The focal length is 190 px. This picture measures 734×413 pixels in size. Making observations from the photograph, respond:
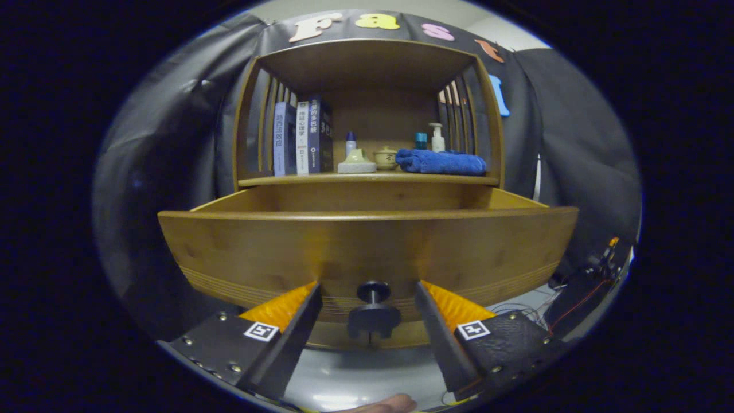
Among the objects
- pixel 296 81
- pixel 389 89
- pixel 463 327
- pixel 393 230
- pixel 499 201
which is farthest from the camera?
pixel 389 89

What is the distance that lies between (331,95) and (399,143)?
1.105 ft

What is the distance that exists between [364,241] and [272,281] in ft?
0.326

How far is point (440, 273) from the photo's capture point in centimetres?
14.2

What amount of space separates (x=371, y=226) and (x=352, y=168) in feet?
0.854

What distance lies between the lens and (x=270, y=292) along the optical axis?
0.149 metres

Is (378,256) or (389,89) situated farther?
(389,89)

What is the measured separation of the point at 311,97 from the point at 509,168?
90.4 cm

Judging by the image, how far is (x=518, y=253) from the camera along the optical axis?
142 mm

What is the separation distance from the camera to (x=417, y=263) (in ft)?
0.450

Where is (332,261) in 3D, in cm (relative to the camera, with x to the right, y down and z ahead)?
(-2.8, 4.0, 13.5)

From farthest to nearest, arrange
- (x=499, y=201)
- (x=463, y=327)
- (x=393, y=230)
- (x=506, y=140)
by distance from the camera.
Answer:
(x=506, y=140) > (x=499, y=201) > (x=393, y=230) > (x=463, y=327)

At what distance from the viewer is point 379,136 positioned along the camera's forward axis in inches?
24.21

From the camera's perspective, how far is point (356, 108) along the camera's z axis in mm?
579

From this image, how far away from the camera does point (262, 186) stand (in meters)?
0.347

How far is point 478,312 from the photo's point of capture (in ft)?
0.262

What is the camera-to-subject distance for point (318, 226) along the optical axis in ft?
0.408

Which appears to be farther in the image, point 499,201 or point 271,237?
point 499,201

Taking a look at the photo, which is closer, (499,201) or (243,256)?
(243,256)

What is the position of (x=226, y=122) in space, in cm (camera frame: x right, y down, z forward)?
(-58.1, -42.6, 49.3)

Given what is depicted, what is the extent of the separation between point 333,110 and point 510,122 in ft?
2.744

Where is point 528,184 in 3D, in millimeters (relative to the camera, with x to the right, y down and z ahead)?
(877, -185, 743)

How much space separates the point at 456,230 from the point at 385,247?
0.179ft
